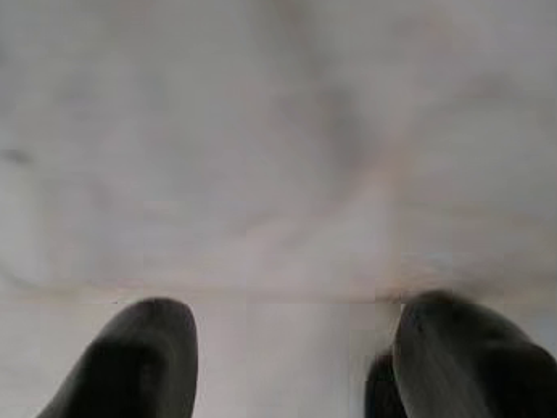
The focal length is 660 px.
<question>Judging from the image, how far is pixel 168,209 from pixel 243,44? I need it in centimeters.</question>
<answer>roughly 22.7 centimeters</answer>
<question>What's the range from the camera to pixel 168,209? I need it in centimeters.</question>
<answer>roughly 80.4 centimeters</answer>
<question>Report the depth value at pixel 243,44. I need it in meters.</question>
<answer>roughly 0.840 meters</answer>
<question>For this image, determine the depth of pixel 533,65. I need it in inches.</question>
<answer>roughly 33.8 inches</answer>
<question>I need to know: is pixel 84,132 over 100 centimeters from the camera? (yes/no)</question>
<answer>no</answer>
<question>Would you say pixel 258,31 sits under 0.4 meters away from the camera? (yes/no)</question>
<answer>no</answer>
